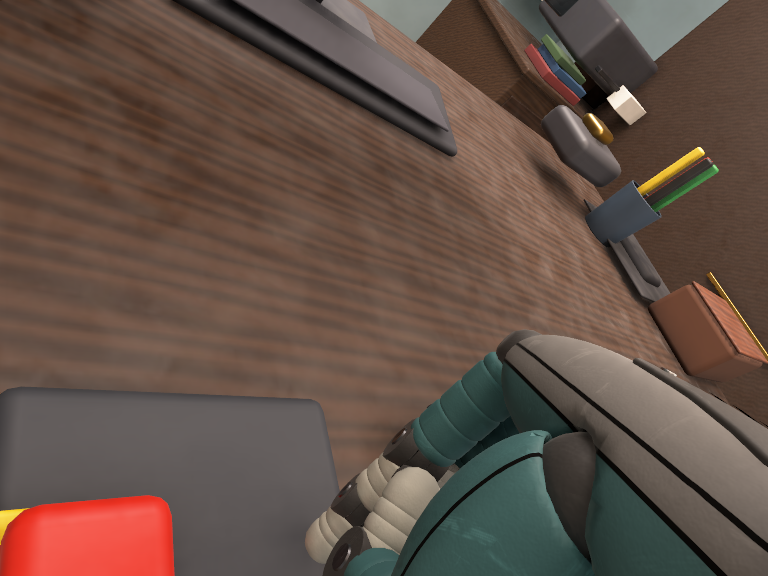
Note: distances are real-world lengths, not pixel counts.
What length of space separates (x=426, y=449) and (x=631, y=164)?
2292mm

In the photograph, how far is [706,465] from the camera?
5.9cm

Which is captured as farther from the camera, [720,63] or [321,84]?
[720,63]

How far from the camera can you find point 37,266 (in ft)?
0.791

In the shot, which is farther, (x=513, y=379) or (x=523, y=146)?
(x=523, y=146)

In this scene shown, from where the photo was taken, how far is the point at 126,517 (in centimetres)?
14.9

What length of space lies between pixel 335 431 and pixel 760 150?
207.7 cm

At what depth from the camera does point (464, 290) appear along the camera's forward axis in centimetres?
51.8

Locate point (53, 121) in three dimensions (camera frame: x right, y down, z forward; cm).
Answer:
(-18.9, -9.5, 29.2)

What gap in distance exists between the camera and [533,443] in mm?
77

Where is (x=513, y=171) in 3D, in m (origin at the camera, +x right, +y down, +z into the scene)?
(0.222, -0.200, 0.875)

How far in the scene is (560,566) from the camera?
67 mm

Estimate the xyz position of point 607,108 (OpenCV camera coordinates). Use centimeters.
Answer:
(97.6, -78.4, 222.9)

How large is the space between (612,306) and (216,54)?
2.269 feet

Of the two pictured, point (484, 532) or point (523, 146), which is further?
point (523, 146)

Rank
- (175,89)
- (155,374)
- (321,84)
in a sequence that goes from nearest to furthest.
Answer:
(155,374)
(175,89)
(321,84)

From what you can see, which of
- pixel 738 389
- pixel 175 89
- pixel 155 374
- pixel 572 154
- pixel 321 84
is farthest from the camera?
pixel 738 389

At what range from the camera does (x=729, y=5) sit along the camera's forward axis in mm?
1945

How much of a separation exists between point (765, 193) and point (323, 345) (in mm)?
1985

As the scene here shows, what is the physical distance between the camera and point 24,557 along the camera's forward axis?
5.12 inches

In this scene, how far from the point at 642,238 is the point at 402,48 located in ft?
5.128

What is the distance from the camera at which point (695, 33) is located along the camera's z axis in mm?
2017

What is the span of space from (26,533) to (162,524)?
3.5 cm
